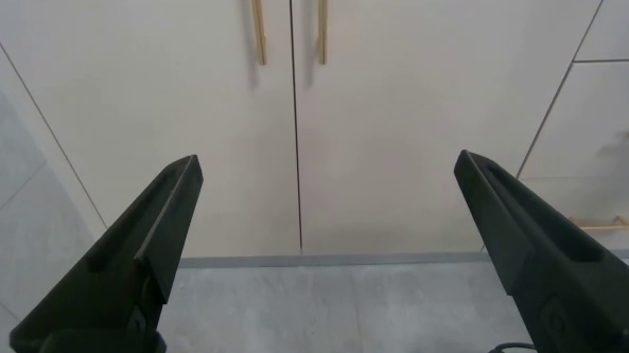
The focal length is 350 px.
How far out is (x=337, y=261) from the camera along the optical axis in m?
0.849

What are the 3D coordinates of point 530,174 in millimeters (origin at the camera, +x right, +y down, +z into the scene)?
(385, -3, 632)

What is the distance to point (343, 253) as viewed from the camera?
763mm

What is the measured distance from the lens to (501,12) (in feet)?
1.468

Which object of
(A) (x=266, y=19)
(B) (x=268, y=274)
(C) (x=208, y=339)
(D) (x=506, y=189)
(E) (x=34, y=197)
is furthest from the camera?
(B) (x=268, y=274)

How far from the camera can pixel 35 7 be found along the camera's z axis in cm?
42.4

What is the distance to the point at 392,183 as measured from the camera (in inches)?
25.01

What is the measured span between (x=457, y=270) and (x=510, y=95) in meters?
0.483

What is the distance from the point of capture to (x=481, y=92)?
0.522 metres

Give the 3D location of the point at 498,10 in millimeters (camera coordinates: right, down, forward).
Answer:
(230, -209, 446)

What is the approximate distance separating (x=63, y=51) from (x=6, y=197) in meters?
0.236

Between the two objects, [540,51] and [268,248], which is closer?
[540,51]

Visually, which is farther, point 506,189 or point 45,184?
point 45,184

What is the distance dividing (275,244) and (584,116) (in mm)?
588

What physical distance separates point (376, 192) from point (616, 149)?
0.408 metres

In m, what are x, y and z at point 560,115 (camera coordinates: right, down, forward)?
(0.381, -0.095, 0.553)

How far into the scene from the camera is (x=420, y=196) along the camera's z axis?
2.160 ft

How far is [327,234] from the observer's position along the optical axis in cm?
72.3

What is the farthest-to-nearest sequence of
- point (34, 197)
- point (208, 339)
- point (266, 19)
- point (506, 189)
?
point (208, 339) → point (34, 197) → point (266, 19) → point (506, 189)

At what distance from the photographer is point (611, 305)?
0.069 metres

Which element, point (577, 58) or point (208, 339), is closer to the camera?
point (577, 58)

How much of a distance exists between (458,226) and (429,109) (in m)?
0.296

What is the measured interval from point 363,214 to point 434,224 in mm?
149
